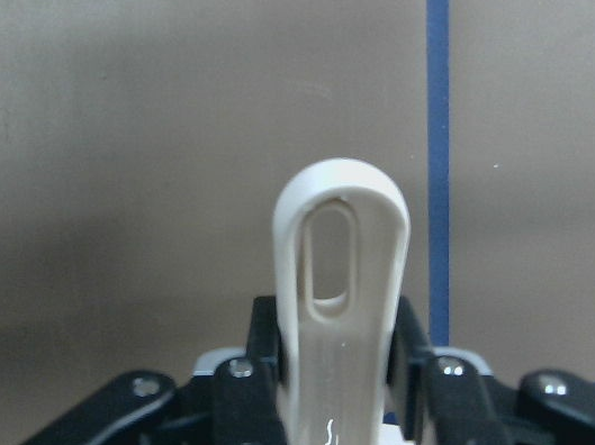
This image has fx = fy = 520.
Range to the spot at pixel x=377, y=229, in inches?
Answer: About 5.1 inches.
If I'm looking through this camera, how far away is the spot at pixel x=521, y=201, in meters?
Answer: About 0.237 meters from the camera.
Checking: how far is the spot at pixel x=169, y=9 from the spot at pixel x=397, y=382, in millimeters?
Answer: It comes to 160 millimeters.
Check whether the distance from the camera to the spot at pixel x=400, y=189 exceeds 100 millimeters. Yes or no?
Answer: Yes.
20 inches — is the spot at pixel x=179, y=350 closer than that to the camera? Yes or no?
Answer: Yes.
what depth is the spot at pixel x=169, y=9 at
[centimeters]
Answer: It's 20.1 centimeters away.
